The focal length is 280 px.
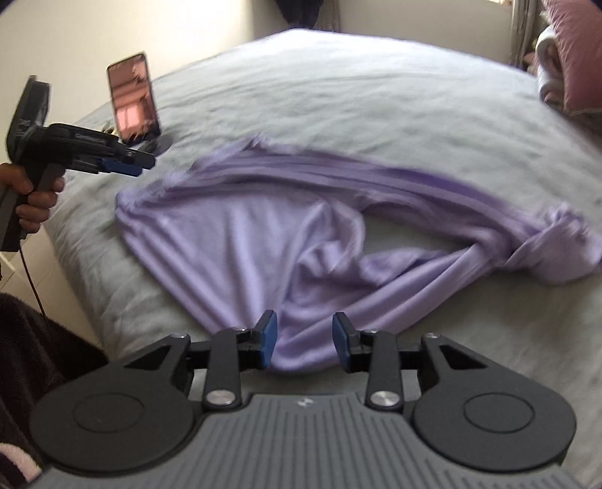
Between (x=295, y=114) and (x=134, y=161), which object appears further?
(x=295, y=114)

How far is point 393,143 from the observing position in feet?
1.187

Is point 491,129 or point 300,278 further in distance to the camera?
point 491,129

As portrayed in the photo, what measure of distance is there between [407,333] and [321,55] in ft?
3.283

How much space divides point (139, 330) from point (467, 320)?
26.7cm

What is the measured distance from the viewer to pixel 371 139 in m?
0.371

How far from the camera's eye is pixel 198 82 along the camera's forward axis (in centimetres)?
74.2

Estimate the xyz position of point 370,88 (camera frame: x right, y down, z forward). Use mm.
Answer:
(148, -355, 534)

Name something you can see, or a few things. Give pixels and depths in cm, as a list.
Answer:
- lilac garment (263, 241): 25.3 cm
- grey bed (358, 94): 51.0 cm

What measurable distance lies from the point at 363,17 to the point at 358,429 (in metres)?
2.935

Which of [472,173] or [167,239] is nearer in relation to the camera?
[167,239]

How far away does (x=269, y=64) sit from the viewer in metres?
0.788

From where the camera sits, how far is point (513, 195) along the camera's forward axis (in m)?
0.274

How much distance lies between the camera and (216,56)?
110.7 centimetres

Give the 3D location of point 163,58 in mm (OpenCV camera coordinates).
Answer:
(-958, -1318, 1415)

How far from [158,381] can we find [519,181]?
1.415ft

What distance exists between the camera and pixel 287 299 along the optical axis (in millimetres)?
211

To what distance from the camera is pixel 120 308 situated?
218mm
